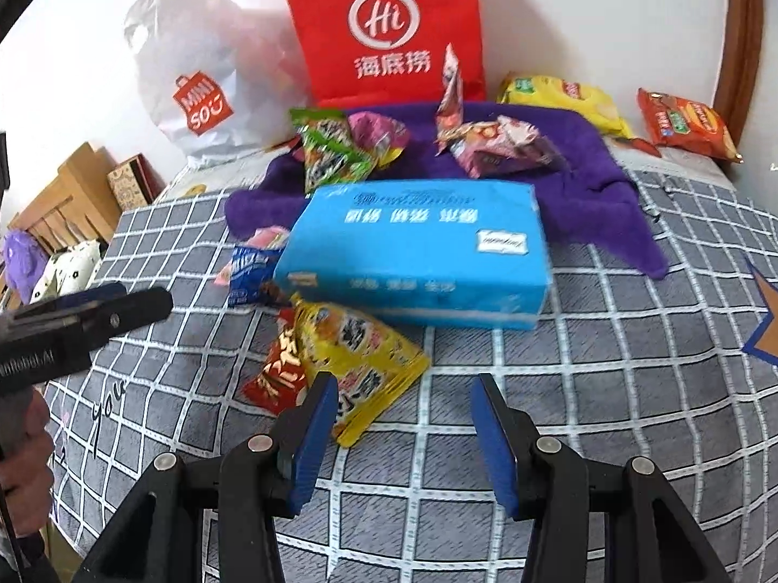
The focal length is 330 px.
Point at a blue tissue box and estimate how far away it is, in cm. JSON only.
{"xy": [419, 252], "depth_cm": 17.4}
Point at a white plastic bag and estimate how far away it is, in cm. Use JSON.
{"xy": [199, 86], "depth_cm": 32.1}
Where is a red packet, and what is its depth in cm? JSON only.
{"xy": [277, 377], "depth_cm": 17.8}
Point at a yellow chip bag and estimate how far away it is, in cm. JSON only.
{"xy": [565, 97], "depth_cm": 34.2}
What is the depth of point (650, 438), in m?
0.14
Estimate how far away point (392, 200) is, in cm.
20.0
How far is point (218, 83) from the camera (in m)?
0.32
